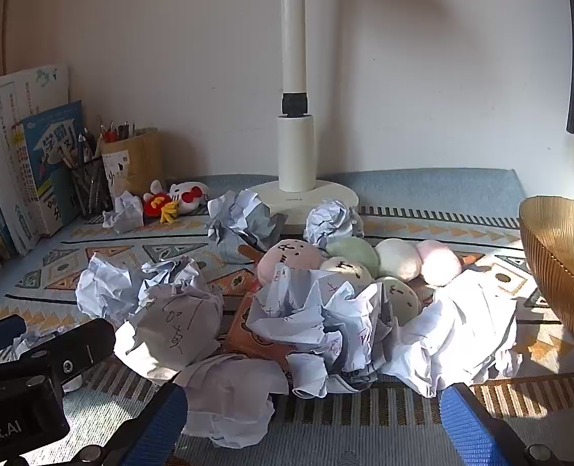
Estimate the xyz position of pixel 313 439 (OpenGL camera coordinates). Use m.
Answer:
(0.012, -0.103, -0.134)

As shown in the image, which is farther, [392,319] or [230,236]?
[230,236]

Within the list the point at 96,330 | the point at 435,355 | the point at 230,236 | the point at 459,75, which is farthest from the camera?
the point at 459,75

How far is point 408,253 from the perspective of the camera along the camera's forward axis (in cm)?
24.0

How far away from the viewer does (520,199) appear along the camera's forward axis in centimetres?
37.6

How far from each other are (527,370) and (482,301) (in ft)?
0.269

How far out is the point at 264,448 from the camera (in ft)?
0.427

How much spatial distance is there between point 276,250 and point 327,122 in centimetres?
29.5

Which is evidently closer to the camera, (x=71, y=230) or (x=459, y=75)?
(x=459, y=75)

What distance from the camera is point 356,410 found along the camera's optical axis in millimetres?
147

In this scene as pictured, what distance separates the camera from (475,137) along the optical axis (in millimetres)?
398

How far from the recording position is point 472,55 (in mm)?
344

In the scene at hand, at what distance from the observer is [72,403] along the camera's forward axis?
5.99 inches

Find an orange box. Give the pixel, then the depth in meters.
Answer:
(256, 333), 0.143 meters

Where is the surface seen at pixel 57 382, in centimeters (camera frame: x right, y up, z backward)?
(-8.5, -4.7, -8.1)

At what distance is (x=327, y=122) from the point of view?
0.436 m

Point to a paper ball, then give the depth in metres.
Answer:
(232, 404), 0.122 metres

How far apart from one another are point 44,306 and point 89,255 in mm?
97

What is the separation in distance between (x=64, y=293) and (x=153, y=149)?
23.7cm
